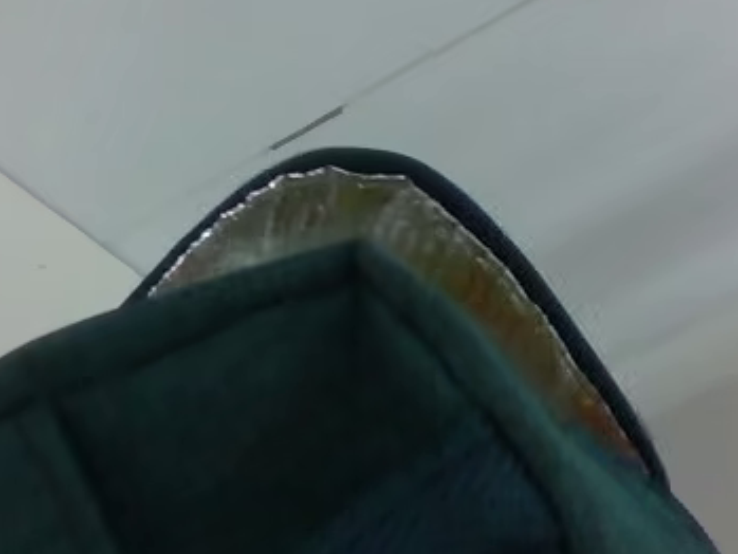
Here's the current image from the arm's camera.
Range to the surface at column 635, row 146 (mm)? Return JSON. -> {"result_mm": 847}
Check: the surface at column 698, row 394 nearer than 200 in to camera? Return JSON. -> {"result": true}
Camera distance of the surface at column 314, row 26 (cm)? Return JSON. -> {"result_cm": 57.7}
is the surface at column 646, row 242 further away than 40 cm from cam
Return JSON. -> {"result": true}
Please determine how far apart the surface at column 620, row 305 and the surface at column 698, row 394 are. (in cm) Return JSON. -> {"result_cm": 56.2}
